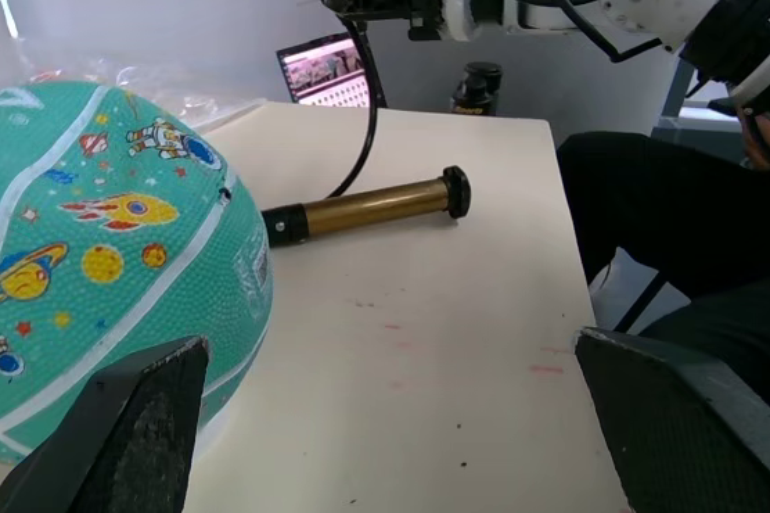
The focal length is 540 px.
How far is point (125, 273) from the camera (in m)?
0.18
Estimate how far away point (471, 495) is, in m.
0.25
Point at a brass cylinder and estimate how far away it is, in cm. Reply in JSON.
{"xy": [418, 198], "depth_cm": 46.0}
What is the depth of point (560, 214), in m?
0.50
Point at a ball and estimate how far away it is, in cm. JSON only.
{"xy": [78, 233], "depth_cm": 17.9}
